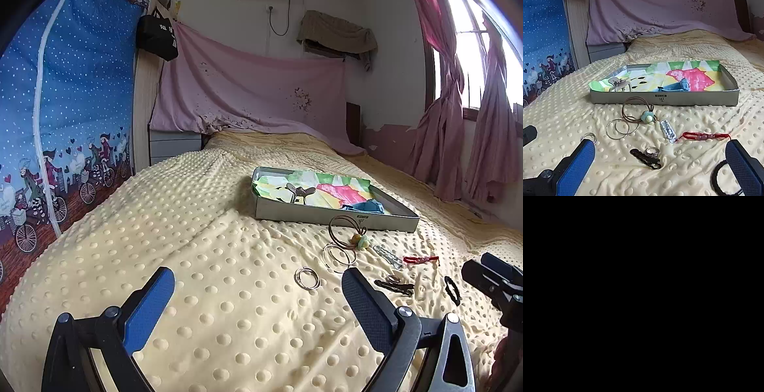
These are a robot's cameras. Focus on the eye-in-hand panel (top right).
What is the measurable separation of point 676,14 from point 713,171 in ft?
5.699

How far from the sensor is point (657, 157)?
0.689ft

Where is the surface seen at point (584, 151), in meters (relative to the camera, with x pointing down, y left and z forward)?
(0.036, 0.040, 0.096)

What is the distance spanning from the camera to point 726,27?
1438mm

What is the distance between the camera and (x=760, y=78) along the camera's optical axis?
1.275 ft

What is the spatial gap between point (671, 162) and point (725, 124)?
114mm

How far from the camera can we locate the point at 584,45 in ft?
5.080

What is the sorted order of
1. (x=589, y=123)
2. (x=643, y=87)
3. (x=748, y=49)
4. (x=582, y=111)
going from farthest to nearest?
(x=748, y=49) > (x=643, y=87) > (x=582, y=111) > (x=589, y=123)

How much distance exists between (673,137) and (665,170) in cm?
6.3

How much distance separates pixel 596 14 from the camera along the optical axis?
1.529 m

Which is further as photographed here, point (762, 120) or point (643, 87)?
point (643, 87)

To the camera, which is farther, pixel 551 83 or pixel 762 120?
pixel 551 83

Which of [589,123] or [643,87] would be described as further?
[643,87]

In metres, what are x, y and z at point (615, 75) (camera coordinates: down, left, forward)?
(-0.076, 0.095, 0.518)

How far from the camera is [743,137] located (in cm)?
19.7

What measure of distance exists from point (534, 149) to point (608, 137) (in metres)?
0.155

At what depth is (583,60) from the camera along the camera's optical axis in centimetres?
154.1

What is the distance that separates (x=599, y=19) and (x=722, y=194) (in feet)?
5.917

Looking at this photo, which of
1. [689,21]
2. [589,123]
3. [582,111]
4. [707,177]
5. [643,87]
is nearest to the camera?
[707,177]

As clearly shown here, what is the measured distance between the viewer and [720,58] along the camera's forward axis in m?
0.619

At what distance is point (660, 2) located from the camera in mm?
1551

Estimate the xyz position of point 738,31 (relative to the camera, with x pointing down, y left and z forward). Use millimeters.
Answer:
(-714, -994, 1322)

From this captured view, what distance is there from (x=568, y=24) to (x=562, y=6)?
0.721ft
